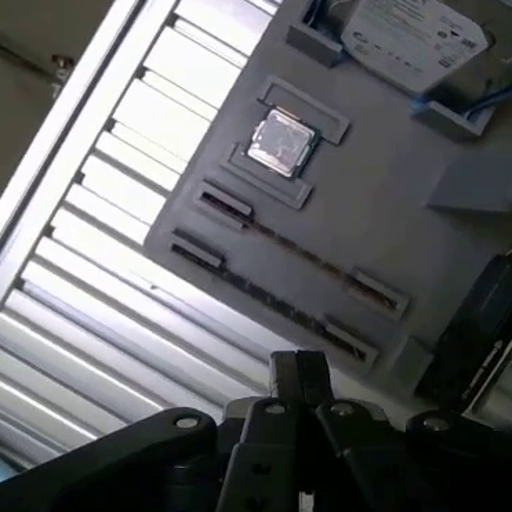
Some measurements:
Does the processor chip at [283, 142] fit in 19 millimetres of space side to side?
No
